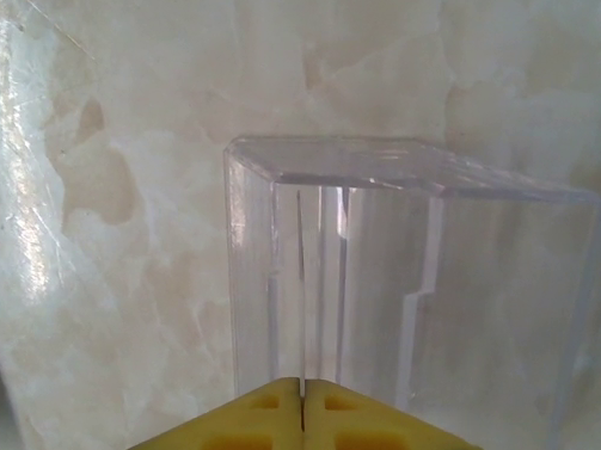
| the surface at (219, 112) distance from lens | 14.6 cm |
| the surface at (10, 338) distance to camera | 17.1 cm |
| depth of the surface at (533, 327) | 17.1 cm |
